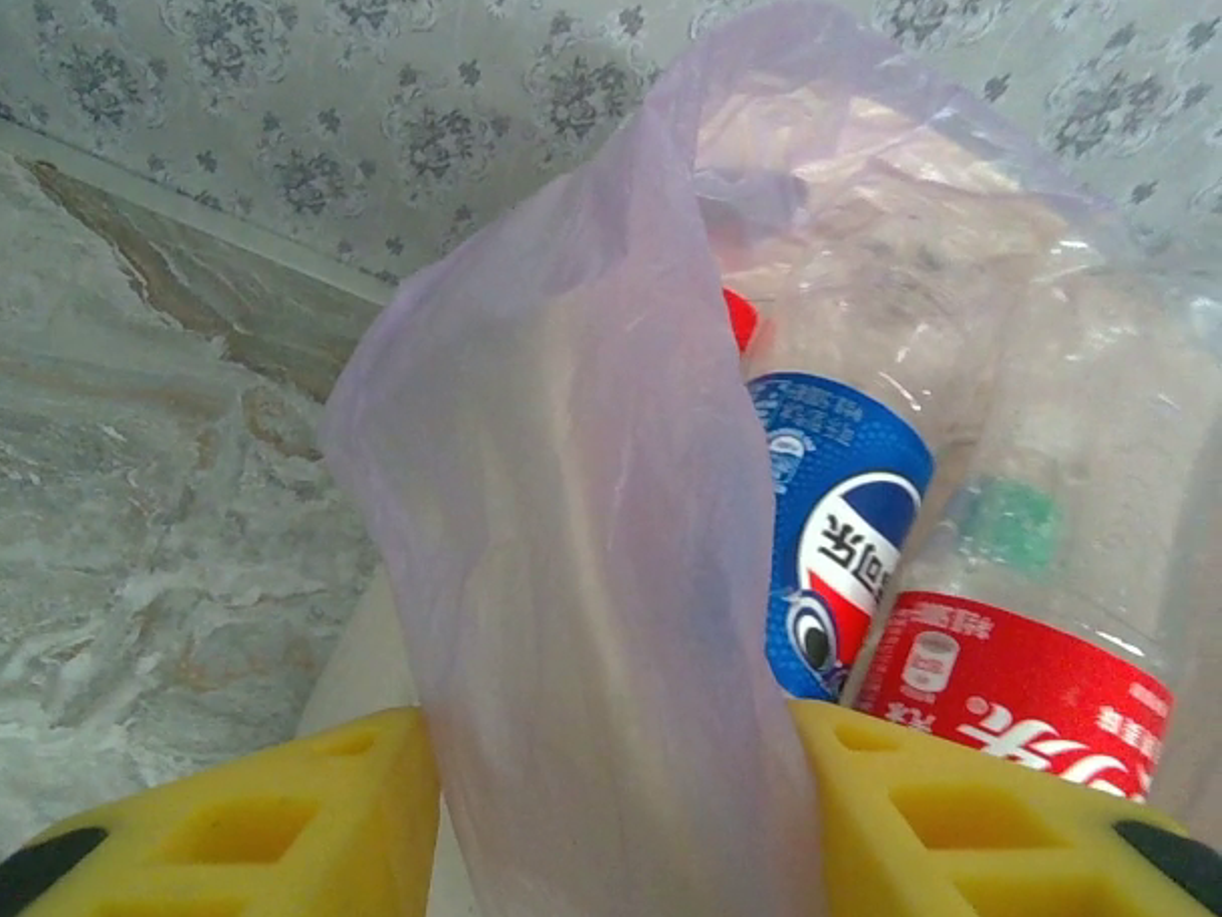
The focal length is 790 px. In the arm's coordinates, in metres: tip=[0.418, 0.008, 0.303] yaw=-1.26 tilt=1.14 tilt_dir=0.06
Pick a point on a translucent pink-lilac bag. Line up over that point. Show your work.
Translucent pink-lilac bag: at (579, 473)
Spot straight below the gripper: (599, 748)
Offset right in the image ~ -0.012 m
Offset up in the image ~ 0.024 m
Image right, in the arm's axes = (cos(yaw), sin(yaw)) = (cos(-1.26), sin(-1.26)) = (0.306, -0.952)
Image up, in the arm's axes = (-sin(yaw), cos(yaw)) = (0.952, 0.306)
Move = offset right * image right + offset up * image up = -0.012 * (0.306, -0.952) + 0.024 * (0.952, 0.306) = (0.019, 0.019) m
Target = tip + move = (0.418, 0.008) + (0.019, 0.019) = (0.437, 0.027) m
Distance to move = sqrt(0.019**2 + 0.019**2) = 0.027 m
Already lined up (within 0.02 m)? 0.027 >= 0.02, so no
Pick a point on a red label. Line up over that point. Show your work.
Red label: at (1022, 694)
Spot straight below the gripper: (599, 748)
Offset right in the image ~ 0.109 m
Offset up in the image ~ 0.029 m
Image right, in the arm's axes = (cos(yaw), sin(yaw)) = (cos(-1.26), sin(-1.26)) = (0.306, -0.952)
Image up, in the arm's axes = (-sin(yaw), cos(yaw)) = (0.952, 0.306)
Move = offset right * image right + offset up * image up = 0.109 * (0.306, -0.952) + 0.029 * (0.952, 0.306) = (0.061, -0.095) m
Target = tip + move = (0.418, 0.008) + (0.061, -0.095) = (0.479, -0.087) m
Distance to move = sqrt(0.061**2 + (-0.095)**2) = 0.113 m
Already lined up (within 0.02 m)? 0.113 >= 0.02, so no
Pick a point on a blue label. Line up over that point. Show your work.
Blue label: at (851, 552)
Spot straight below the gripper: (599, 748)
Offset right in the image ~ 0.088 m
Offset up in the image ~ 0.066 m
Image right, in the arm's axes = (cos(yaw), sin(yaw)) = (cos(-1.26), sin(-1.26)) = (0.306, -0.952)
Image up, in the arm's axes = (-sin(yaw), cos(yaw)) = (0.952, 0.306)
Move = offset right * image right + offset up * image up = 0.088 * (0.306, -0.952) + 0.066 * (0.952, 0.306) = (0.090, -0.064) m
Target = tip + move = (0.418, 0.008) + (0.090, -0.064) = (0.508, -0.056) m
Distance to move = sqrt(0.090**2 + (-0.064)**2) = 0.110 m
Already lined up (within 0.02 m)? 0.110 >= 0.02, so no
